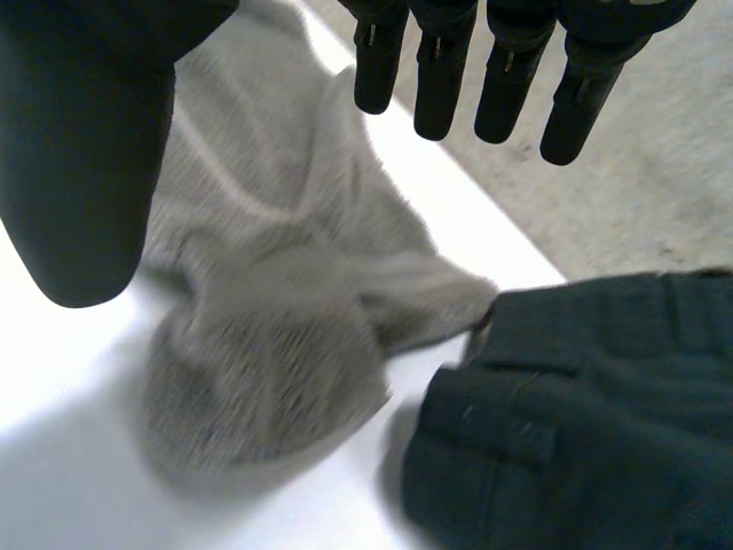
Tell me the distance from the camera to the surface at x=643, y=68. 48.5 cm
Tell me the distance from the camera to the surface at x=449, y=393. 19.5 cm
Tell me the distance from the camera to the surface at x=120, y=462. 17.8 cm
